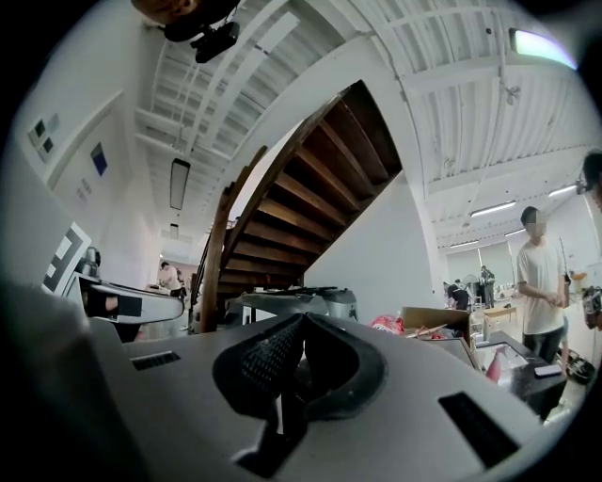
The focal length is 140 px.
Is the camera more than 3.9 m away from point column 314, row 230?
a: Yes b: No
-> b: No
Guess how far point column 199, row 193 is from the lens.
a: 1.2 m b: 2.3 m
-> b: 2.3 m
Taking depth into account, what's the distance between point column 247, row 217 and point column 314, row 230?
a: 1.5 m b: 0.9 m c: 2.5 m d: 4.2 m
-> b: 0.9 m
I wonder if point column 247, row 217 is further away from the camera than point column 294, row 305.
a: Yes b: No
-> a: Yes
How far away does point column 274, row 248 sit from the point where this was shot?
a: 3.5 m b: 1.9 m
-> b: 1.9 m
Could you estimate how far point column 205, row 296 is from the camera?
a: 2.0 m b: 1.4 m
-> b: 1.4 m
